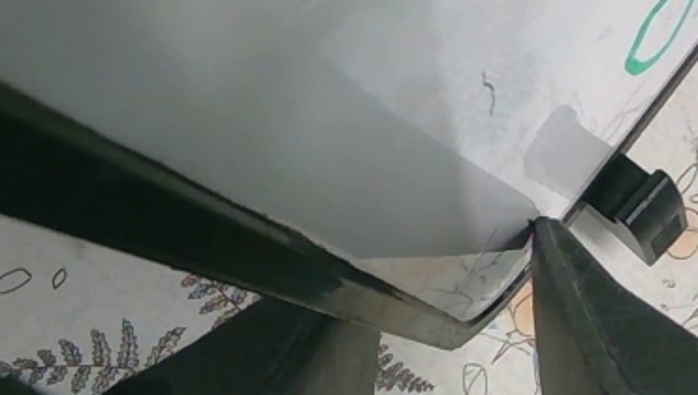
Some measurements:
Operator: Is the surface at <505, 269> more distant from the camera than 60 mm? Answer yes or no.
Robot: Yes
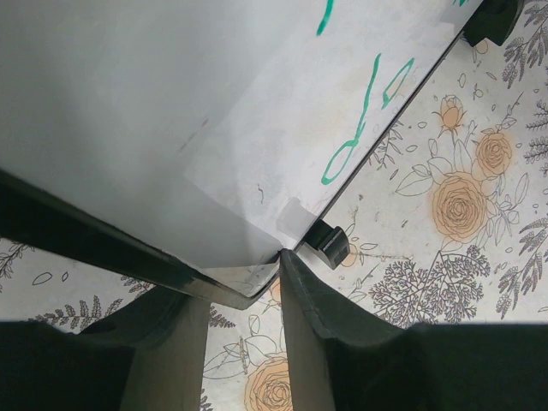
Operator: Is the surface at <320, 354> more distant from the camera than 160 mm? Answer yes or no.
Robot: No
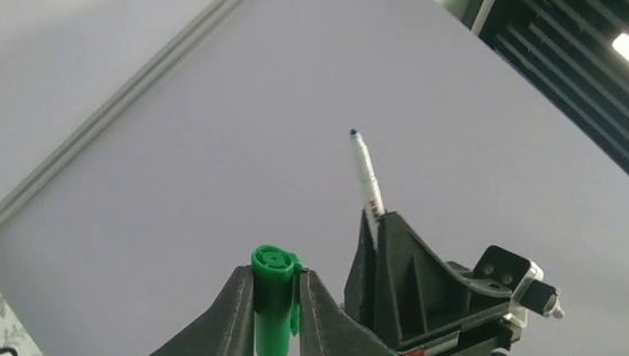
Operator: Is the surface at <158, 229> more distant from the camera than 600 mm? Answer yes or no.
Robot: Yes
